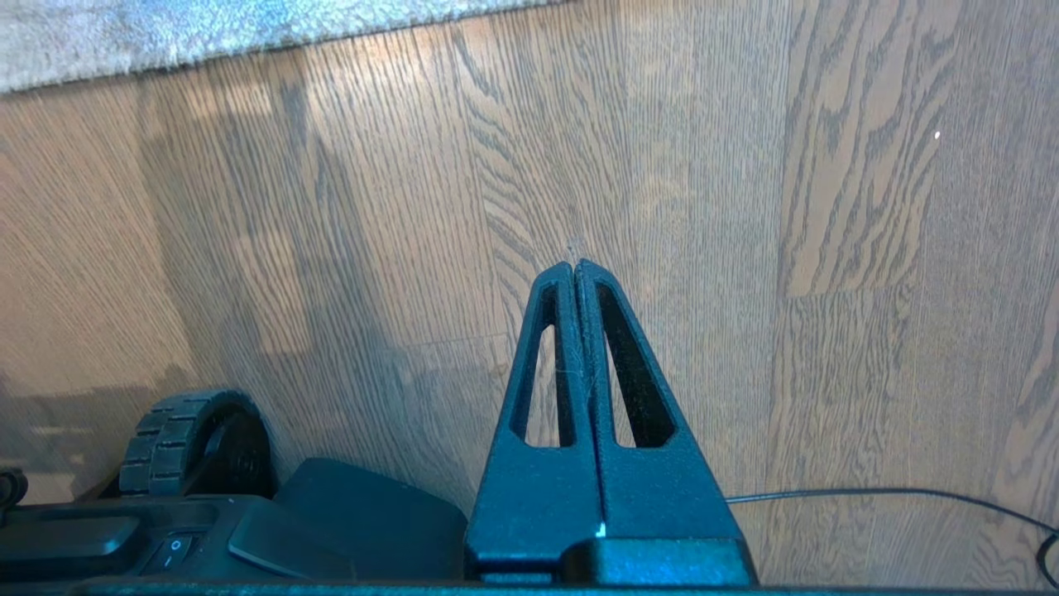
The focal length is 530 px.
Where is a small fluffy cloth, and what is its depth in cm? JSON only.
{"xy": [71, 40], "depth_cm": 38.4}
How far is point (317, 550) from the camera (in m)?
0.37
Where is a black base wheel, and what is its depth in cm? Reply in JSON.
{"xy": [196, 452], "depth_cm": 44.5}
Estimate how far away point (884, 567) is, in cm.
63.0
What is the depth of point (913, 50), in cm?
39.8
